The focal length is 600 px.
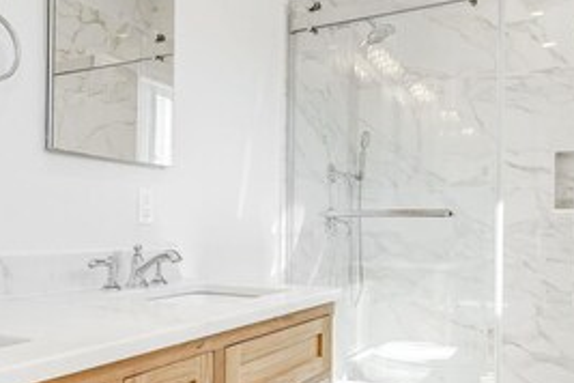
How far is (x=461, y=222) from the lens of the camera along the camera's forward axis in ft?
9.59

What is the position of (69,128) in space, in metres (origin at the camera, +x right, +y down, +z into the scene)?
(-0.58, -0.16, 1.55)

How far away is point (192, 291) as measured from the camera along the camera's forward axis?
1.80 metres

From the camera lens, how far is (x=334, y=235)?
3030mm

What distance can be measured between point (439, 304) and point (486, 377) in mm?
382

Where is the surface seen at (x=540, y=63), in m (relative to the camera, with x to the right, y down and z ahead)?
(1.24, -0.62, 3.24)

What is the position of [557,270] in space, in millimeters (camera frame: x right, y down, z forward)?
(1351, 413, 3227)

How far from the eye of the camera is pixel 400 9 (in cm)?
283

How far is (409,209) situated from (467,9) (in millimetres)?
936

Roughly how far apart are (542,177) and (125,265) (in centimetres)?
238

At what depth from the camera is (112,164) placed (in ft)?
5.59

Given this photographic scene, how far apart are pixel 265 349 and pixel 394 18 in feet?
6.64

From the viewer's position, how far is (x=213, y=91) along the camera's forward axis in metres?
2.21

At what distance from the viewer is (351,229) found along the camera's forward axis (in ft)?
10.3

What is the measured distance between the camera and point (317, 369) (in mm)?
1638

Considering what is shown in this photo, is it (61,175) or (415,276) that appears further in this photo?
(415,276)

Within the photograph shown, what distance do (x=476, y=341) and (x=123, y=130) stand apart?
193cm

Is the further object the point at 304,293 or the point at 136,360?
the point at 304,293

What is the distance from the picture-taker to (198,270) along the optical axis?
6.77ft

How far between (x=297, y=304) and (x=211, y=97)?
0.98m

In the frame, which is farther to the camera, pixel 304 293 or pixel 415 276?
pixel 415 276

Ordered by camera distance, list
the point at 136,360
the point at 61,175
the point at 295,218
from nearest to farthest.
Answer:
the point at 136,360, the point at 61,175, the point at 295,218

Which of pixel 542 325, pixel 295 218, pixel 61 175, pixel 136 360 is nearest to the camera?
pixel 136 360
